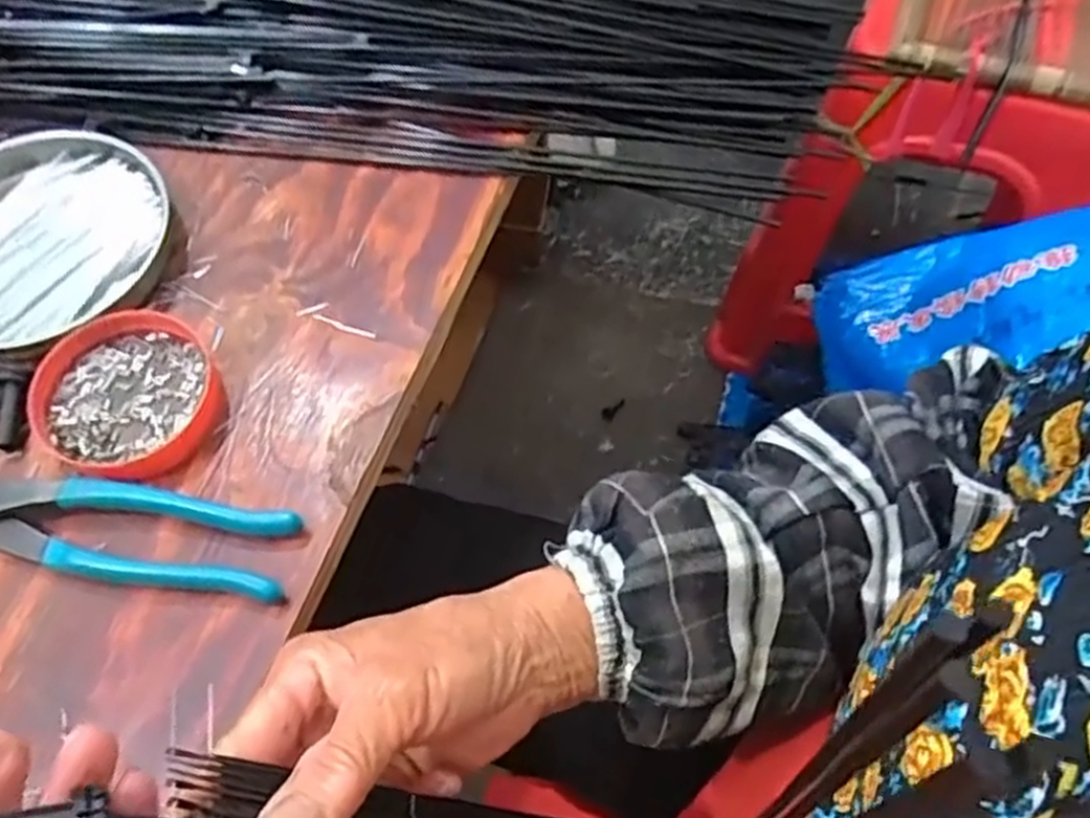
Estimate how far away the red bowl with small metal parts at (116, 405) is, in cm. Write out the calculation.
Endpoints: (26, 397), (227, 397)
Real span ~ 9.0 cm
Span in the image = 227 - 26 = 201 px
Focal length ~ 830 px
Distance = focal length * real span / span in the image = 830 * 9.0 / 201 = 37.2 cm
